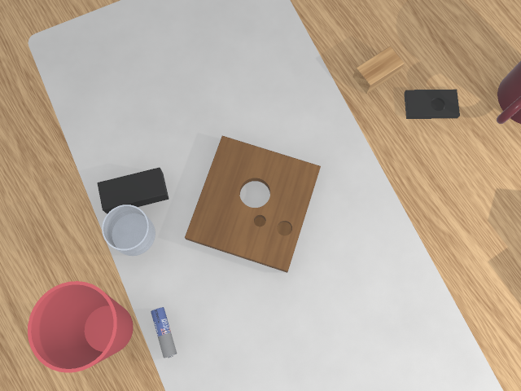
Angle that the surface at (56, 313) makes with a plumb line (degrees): 6
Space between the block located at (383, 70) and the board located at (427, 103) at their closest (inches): 0.9
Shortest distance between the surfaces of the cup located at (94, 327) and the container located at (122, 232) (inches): 1.9
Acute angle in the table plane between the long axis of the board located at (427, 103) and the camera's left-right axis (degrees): 1
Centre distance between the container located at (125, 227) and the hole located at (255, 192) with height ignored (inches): 5.6
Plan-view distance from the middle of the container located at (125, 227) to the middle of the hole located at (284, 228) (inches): 6.6
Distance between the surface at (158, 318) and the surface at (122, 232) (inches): 4.0
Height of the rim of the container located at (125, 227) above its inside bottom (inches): 1.3
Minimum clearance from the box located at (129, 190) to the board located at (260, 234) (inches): 1.3
